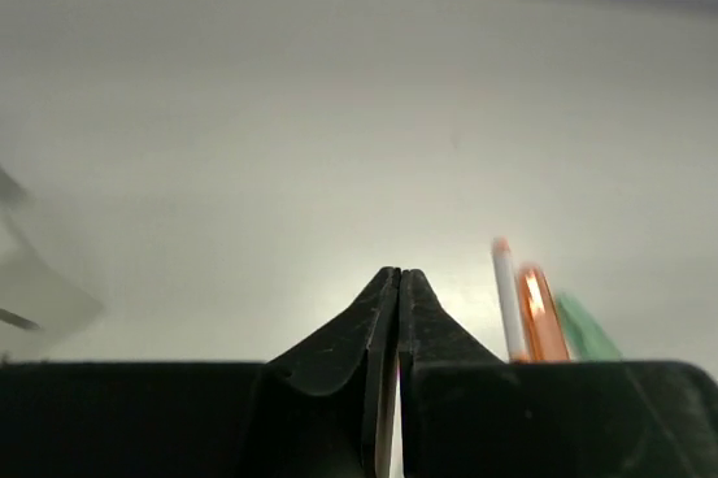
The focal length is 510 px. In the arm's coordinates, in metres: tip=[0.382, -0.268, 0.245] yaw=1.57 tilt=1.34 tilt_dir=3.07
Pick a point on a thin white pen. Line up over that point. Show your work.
Thin white pen: pixel (503, 265)
Going straight down, the gripper lands at: (328, 382)
Error right in the image ≈ 0.136 m
Error up in the image ≈ 0.095 m
Image right, in the arm's axes = (cos(yaw), sin(yaw)) = (cos(1.57), sin(1.57)) = (0.001, 1.000)
Image up, in the arm's axes = (-sin(yaw), cos(yaw)) = (-1.000, 0.001)
Move = error right × image right + error up × image up = 0.136 × (0.001, 1.000) + 0.095 × (-1.000, 0.001) = (-0.095, 0.136) m
Target = tip + move = (0.382, -0.268) + (-0.095, 0.136) = (0.287, -0.132) m
Length of the move = √((-0.095)² + 0.136²) = 0.166 m
Lined up to begin with (within 0.02 m)? 0.166 ≥ 0.02, so no
